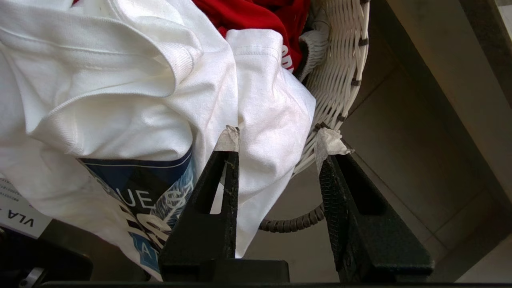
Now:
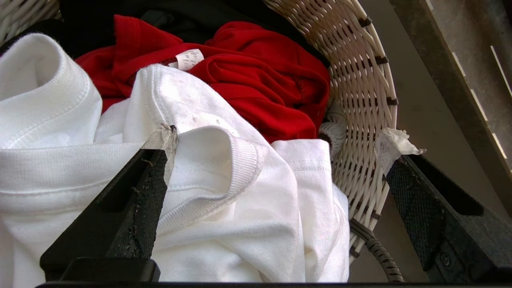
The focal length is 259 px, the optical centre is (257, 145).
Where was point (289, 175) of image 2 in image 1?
[226, 51]
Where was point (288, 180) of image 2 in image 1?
[224, 55]
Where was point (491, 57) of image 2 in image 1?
out of view
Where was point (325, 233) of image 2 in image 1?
[257, 105]
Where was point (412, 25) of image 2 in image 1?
out of view
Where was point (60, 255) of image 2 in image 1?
on the gripper
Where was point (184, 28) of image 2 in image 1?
out of view
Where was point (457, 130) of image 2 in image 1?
[483, 55]
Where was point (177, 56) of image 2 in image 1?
out of view
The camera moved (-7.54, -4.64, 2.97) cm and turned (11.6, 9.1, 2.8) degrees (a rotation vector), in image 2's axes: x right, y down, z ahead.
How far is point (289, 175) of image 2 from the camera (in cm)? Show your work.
Same point in image 1: (226, 51)
Lens distortion: small
Without the rotation = (226, 51) rotated by (-11.6, -9.1, -2.8) degrees = (182, 108)
Parallax in x = 182 - 289 = -107 px
Pixels from centre = 182 - 257 = -75 px
Depth = (focal length · move right - pixels from centre · move ahead) / parallax = (259 · (-7.54) - (-75) · 2.97) / (-107) = (-1952.86 - (-222.75)) / (-107) = -1730.11 / (-107) = 16.2 cm
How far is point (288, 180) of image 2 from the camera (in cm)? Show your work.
Same point in image 1: (224, 55)
Lens distortion: small
Without the rotation = (224, 55) rotated by (-11.6, -9.1, -2.8) degrees = (180, 111)
Parallax in x = 180 - 288 = -108 px
Pixels from centre = 180 - 257 = -77 px
Depth = (focal length · move right - pixels from centre · move ahead) / parallax = (259 · (-7.54) - (-77) · 2.97) / (-108) = (-1952.86 - (-228.69)) / (-108) = -1724.17 / (-108) = 16.0 cm
